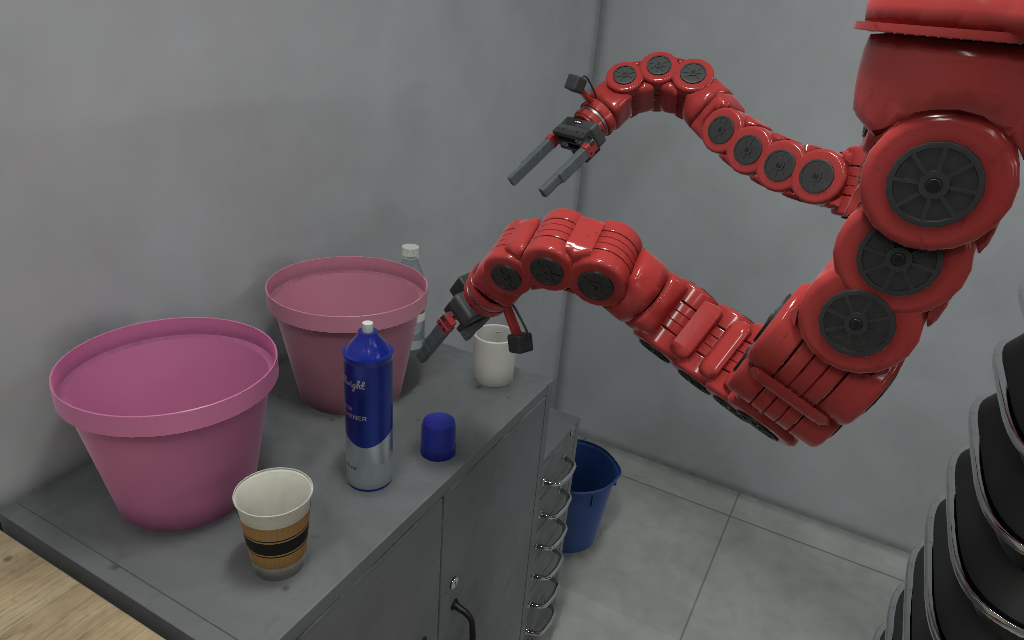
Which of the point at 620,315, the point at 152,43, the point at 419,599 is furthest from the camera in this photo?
the point at 419,599

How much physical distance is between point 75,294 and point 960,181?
0.998m

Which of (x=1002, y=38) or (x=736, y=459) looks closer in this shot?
(x=1002, y=38)

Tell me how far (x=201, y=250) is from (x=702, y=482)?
2.003m

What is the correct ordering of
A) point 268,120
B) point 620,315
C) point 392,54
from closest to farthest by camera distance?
point 620,315 < point 268,120 < point 392,54

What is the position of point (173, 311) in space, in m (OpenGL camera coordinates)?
(-0.521, 0.013, -1.081)

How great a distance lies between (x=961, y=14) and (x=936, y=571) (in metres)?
0.603

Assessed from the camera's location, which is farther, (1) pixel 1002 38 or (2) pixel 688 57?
(2) pixel 688 57

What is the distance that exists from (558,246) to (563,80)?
1.456 m

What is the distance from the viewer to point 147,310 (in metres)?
1.040

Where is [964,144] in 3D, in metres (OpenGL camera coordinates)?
(0.288, 0.112, -0.447)

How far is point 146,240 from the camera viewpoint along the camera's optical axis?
1.009m

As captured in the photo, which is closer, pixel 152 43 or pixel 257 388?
pixel 257 388

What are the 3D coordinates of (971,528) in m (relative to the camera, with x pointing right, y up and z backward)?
(0.459, -0.208, -0.702)

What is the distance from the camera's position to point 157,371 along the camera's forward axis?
1.008 metres

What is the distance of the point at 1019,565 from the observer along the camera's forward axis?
2.045ft

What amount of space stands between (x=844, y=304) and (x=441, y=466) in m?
0.691

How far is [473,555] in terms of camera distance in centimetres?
121.8

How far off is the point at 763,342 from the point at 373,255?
104.5 cm

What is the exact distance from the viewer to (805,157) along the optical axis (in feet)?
3.298

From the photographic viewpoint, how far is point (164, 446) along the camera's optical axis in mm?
821

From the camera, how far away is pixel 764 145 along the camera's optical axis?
3.438ft

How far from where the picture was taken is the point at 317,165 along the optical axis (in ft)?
4.175
